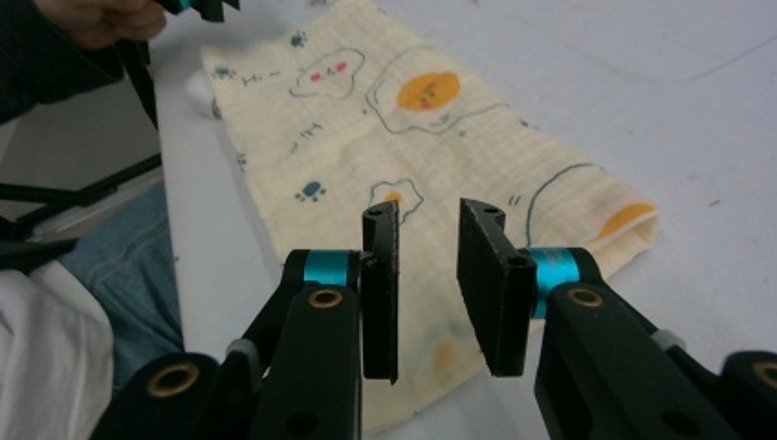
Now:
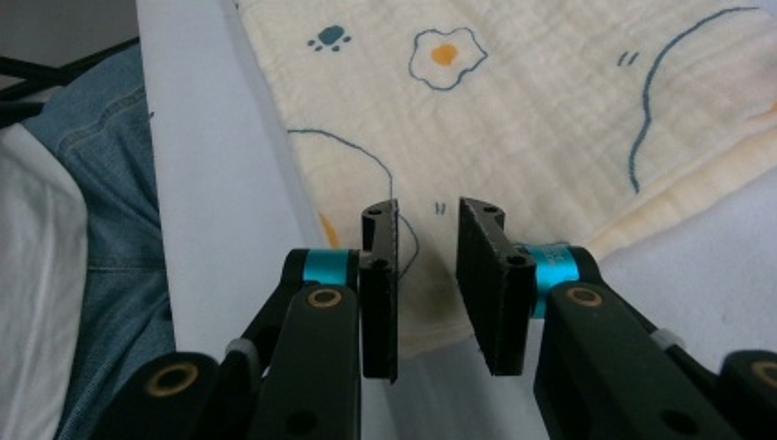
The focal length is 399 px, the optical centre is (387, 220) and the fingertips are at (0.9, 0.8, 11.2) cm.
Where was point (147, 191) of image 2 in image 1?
[164, 310]
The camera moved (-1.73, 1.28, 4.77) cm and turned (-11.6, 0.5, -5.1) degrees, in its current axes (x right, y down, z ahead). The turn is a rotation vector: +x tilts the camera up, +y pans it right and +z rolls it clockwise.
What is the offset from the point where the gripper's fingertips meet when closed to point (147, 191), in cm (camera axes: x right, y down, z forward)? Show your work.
Match in image 1: (164, 310)
Lens distortion: small, but the parallax is too slight for a reliable depth
Estimated depth ≈ 28.6 cm
Right of the camera = (x - centre x) * depth / focal length = (147 - 387) * 28.6 / 399 = -17.2 cm
Down from the camera = (y - centre y) * depth / focal length = (191 - 220) * 28.6 / 399 = -2.1 cm
Offset = (right, down, depth) - fingertips = (-17.2, -2.1, 28.6) - (0.9, 0.8, 11.2) = (-18.1, -2.9, 17.4) cm
Is that point where the fingertips would close? no
